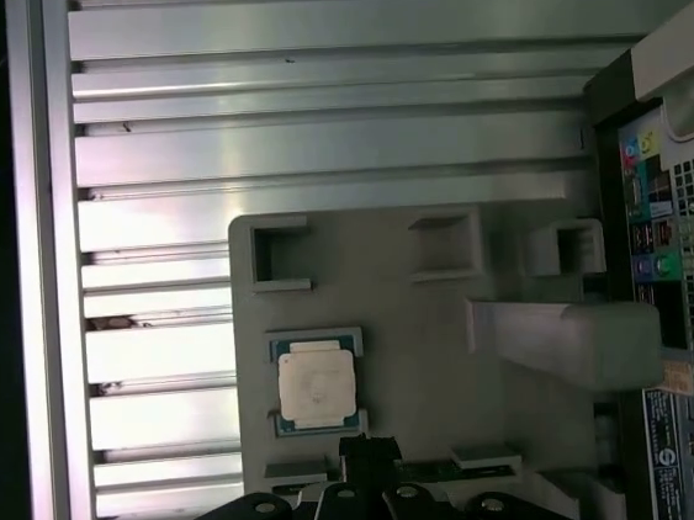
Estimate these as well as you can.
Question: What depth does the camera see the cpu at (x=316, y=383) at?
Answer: about 0.276 m

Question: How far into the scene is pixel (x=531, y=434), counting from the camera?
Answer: about 0.299 m

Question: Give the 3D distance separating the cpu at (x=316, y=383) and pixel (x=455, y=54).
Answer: about 0.225 m

